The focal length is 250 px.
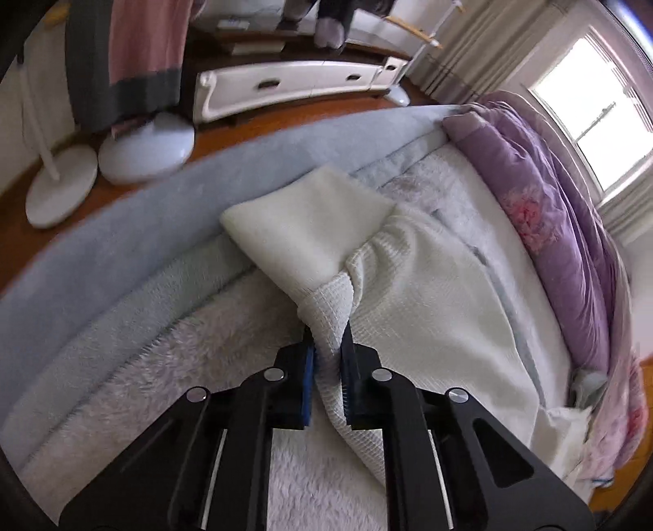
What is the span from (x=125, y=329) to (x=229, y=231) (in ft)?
0.260

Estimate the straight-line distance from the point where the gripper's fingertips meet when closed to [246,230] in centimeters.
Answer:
6.9

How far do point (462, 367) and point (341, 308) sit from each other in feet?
0.343

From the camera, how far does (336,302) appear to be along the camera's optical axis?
11.2cm

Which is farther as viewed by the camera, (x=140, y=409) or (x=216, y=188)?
(x=216, y=188)

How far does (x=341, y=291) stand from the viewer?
11.8cm

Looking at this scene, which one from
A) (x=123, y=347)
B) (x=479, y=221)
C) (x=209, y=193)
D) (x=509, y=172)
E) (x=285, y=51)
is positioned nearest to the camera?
(x=123, y=347)

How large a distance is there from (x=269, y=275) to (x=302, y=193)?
70mm

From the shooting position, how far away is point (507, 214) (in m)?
0.335

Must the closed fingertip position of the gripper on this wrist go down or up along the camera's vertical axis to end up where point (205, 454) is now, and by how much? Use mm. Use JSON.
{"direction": "down", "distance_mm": 19}

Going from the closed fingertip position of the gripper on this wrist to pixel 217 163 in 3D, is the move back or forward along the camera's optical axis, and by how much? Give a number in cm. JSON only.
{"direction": "forward", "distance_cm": 2.3}

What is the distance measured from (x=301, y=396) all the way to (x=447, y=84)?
2.883m

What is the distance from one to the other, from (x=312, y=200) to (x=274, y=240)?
4.8 centimetres

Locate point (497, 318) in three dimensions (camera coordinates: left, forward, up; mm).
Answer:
(-141, 169, -46)

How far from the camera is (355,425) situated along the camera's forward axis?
64mm

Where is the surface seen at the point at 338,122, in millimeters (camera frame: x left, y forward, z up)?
(-12, 233, 147)

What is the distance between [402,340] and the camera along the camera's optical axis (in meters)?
0.141

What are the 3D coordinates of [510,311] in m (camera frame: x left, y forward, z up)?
(-0.197, 0.212, -0.052)

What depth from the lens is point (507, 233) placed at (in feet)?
0.951

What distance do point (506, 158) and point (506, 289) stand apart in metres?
0.246

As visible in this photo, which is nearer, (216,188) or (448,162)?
(216,188)

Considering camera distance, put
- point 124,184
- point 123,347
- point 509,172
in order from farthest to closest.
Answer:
point 124,184 → point 509,172 → point 123,347

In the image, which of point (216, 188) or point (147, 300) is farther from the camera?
point (216, 188)

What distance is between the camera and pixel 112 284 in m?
0.093

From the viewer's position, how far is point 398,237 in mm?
165

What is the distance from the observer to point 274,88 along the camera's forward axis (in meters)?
0.819

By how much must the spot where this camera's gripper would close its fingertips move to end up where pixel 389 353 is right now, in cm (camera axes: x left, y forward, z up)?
(-3.8, 0.8, -1.9)
